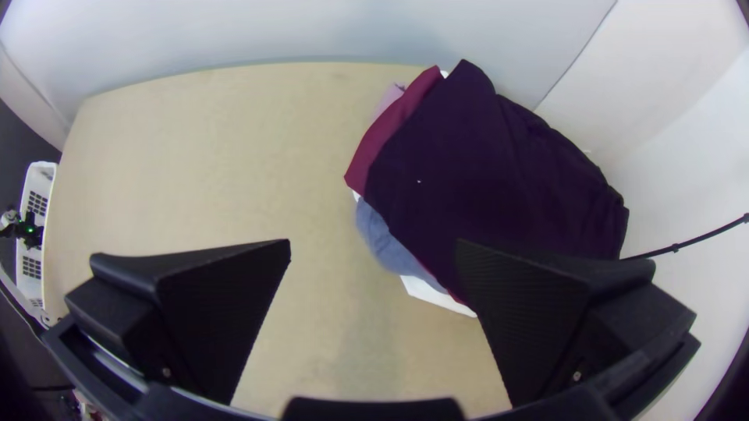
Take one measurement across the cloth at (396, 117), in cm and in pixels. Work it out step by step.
Actual size: about 17.0 cm
Endpoints: (349, 185), (430, 68)
Size in pixels = sqrt((430 - 349)^2 + (185 - 68)^2) = 142 px
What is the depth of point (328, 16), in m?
0.445
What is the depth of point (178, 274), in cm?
4.4
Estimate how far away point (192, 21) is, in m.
0.388
